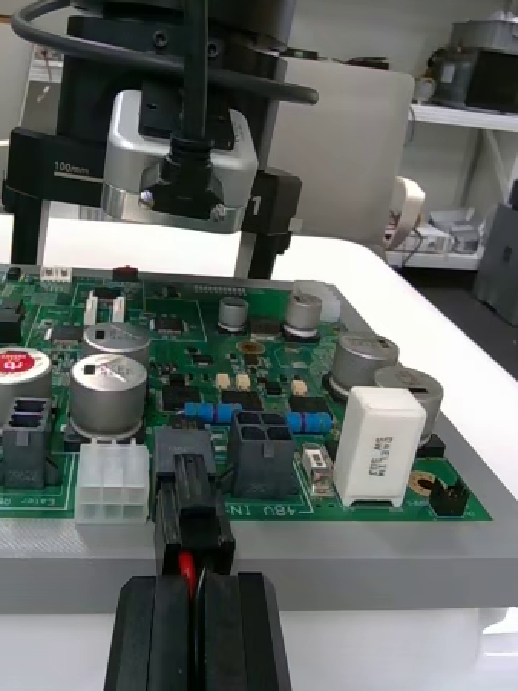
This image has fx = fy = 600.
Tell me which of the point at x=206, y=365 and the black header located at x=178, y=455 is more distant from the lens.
point at x=206, y=365
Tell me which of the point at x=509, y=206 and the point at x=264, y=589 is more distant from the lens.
point at x=509, y=206
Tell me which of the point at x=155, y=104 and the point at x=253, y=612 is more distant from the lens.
point at x=155, y=104
